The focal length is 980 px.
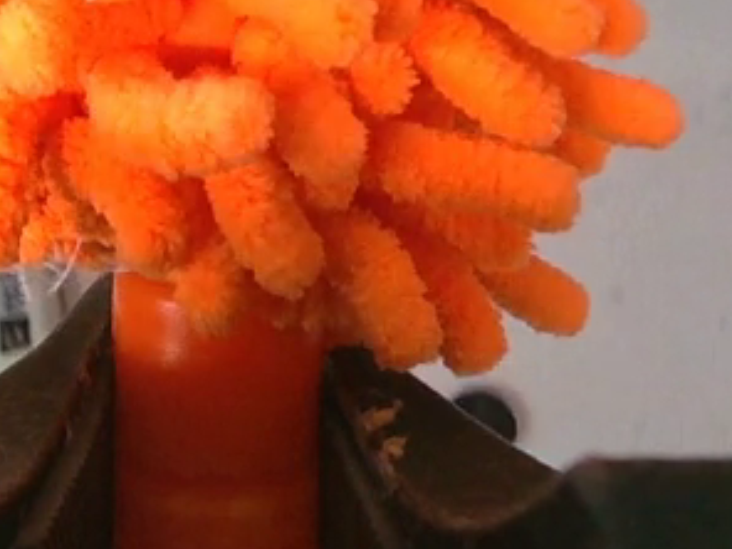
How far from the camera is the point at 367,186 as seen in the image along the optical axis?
103mm

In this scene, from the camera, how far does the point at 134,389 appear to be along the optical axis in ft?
0.35

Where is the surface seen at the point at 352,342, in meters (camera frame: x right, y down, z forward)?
(-0.002, 0.007, 0.110)

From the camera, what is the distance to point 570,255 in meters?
0.39

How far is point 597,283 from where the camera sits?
390 millimetres

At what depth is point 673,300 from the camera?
386 millimetres

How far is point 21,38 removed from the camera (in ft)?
0.26

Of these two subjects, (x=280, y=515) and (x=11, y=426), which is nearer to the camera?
(x=11, y=426)

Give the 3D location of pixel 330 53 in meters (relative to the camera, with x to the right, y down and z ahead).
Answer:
(-0.003, -0.019, 0.085)

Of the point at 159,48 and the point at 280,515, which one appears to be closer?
the point at 159,48

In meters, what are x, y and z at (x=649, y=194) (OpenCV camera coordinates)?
(0.109, -0.032, 0.398)

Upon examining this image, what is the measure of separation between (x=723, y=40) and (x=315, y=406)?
0.36m

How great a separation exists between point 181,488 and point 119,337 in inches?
0.69

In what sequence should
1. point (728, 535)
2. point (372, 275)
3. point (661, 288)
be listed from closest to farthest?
point (728, 535)
point (372, 275)
point (661, 288)

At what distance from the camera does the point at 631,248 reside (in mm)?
392

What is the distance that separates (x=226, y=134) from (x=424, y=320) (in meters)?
0.03

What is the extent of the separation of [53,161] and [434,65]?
0.126 ft

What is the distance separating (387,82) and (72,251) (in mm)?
36

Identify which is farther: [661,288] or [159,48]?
[661,288]

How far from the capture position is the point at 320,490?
0.347 feet

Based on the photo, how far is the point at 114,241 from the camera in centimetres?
9.6

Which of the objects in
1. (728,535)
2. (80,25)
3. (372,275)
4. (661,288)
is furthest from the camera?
(661,288)

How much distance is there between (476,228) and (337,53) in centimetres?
3.1
